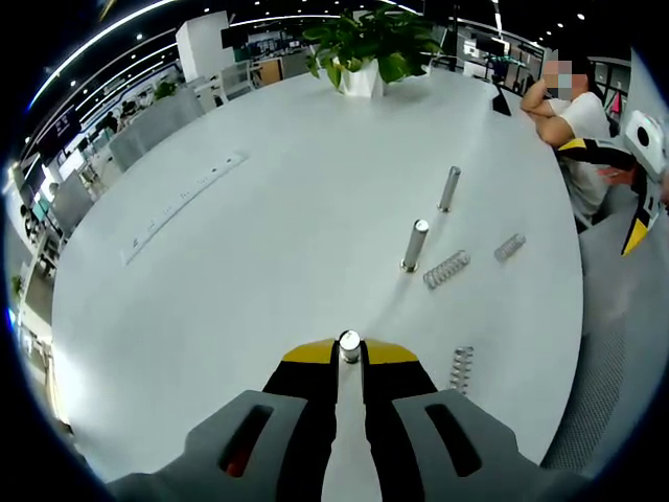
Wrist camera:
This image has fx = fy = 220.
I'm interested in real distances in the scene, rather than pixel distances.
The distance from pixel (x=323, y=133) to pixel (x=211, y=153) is 9.9 inches.
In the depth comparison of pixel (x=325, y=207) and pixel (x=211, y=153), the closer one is pixel (x=325, y=207).
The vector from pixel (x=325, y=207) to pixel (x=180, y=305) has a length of 8.0 inches.
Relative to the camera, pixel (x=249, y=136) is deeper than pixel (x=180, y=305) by 9.2 inches.
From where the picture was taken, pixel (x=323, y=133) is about 15.1 inches away.
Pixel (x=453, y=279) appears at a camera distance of 7.5 inches.
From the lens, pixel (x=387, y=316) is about 6.9 inches away.
